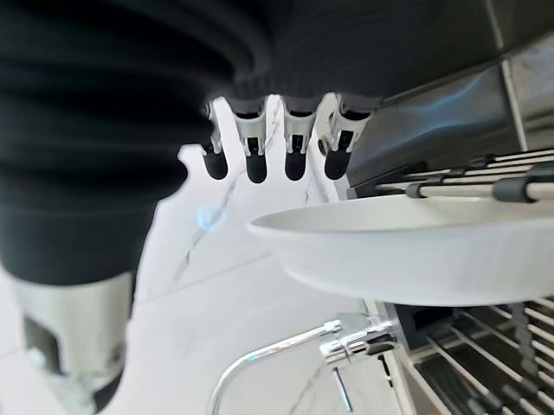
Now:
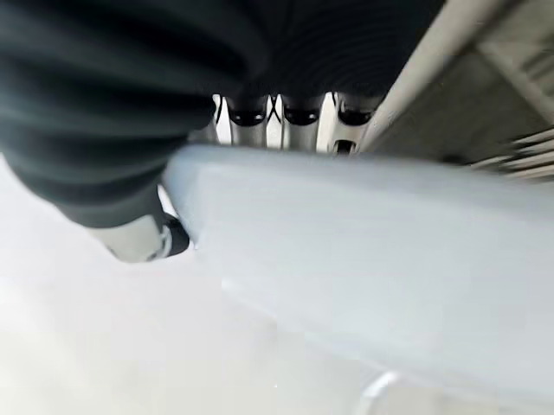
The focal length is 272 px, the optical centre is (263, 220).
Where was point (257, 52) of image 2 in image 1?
on the gripper
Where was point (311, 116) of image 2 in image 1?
on the gripper
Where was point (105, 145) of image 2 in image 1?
on the gripper
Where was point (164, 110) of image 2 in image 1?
on the gripper
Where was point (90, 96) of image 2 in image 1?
on the gripper
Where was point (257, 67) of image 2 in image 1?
on the gripper
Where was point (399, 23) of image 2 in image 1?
on the gripper
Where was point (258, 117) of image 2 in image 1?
on the gripper
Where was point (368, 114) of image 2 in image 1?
on the gripper
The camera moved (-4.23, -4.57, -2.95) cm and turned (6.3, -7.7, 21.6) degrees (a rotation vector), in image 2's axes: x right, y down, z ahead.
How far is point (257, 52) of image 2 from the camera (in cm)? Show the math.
Match in image 1: it moves with the camera, so can't triangulate
Estimated depth ~ 6.2 cm
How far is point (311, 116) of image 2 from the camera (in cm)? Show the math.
Match in image 1: it moves with the camera, so can't triangulate
Estimated depth ~ 11.8 cm
